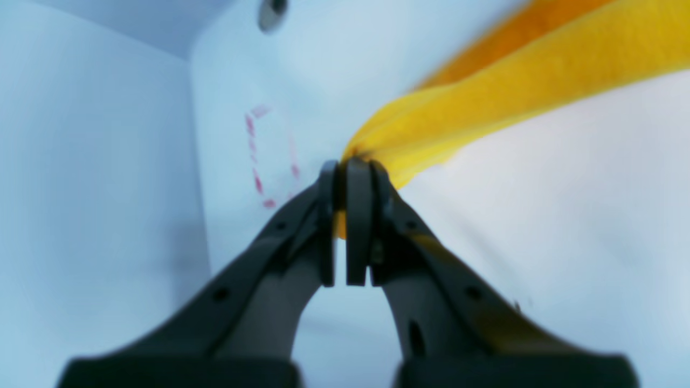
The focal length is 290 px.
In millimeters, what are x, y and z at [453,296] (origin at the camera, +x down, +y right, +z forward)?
(21, 21, 61)

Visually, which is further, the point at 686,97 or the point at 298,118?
the point at 298,118

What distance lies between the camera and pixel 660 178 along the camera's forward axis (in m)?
0.209

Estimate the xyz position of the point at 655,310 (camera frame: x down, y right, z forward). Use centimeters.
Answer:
(8.1, 21.7, 20.5)

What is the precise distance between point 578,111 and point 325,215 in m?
0.263

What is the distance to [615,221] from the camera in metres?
0.222

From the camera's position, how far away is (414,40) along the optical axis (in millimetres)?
351

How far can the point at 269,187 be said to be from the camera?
0.486 m

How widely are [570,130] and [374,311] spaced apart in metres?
0.270

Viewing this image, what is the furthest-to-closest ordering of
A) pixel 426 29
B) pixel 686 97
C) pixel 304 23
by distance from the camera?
pixel 304 23, pixel 426 29, pixel 686 97

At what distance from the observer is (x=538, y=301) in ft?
0.815

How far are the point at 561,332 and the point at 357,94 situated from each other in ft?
1.105

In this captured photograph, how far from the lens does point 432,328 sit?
0.068 metres

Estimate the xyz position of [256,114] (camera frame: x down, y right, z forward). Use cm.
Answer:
(-15.0, -17.0, 53.1)

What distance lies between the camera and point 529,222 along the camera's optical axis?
25.8 centimetres

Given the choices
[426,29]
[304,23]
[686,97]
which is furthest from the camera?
[304,23]

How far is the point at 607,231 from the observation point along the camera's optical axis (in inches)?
8.84

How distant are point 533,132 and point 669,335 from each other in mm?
177

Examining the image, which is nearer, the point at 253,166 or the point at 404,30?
the point at 404,30

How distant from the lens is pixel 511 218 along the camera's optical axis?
0.267 metres

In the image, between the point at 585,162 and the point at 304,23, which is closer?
the point at 585,162

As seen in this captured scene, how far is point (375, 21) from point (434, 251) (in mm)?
401

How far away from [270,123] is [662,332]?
519mm
